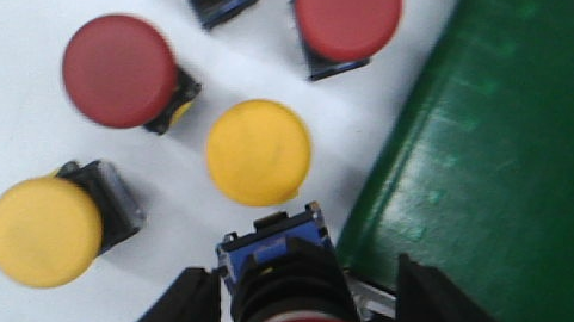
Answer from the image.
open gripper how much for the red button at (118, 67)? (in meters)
0.038 m

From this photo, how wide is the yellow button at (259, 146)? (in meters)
0.037 m

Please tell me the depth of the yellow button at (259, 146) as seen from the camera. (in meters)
0.208 m

